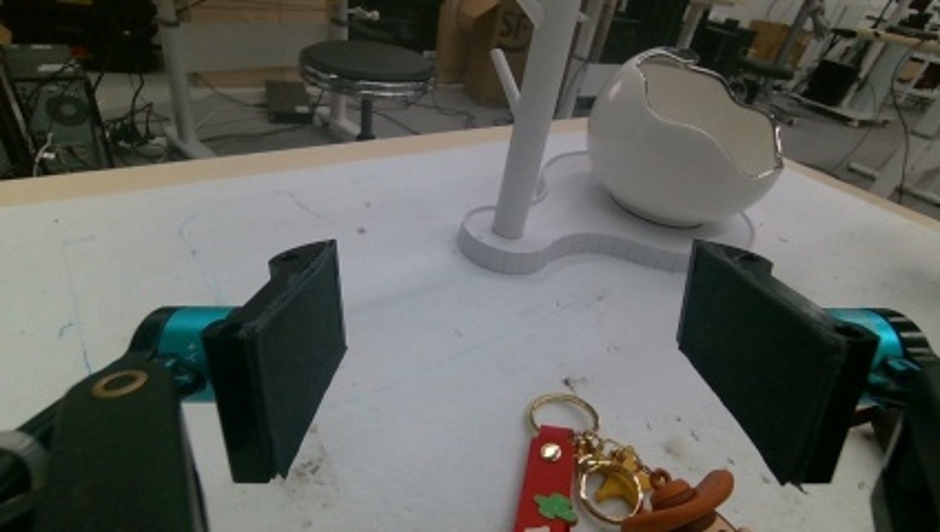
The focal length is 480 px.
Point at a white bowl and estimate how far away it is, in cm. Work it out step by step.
Pixel: (683, 147)
Edge pixels: (606, 89), (749, 204)
Apparent span = √((749 - 606)² + (204 - 89)²) = 184 px
Actual span ≈ 12.0 cm
Depth = focal length · actual span / apparent span = 480 · 12.0 / 184 = 31.3 cm
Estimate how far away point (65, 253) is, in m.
0.236
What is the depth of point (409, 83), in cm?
104.7
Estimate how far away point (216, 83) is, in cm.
212.8
